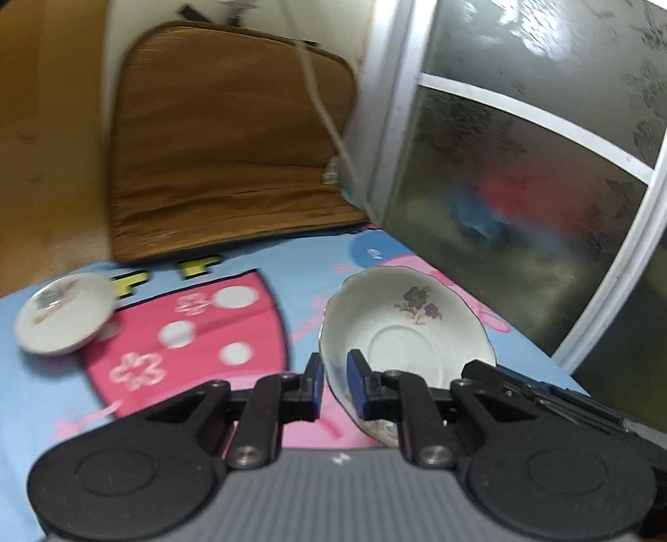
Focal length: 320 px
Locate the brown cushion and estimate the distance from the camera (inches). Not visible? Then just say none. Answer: column 229, row 144, 16 inches
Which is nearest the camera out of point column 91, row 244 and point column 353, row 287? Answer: point column 353, row 287
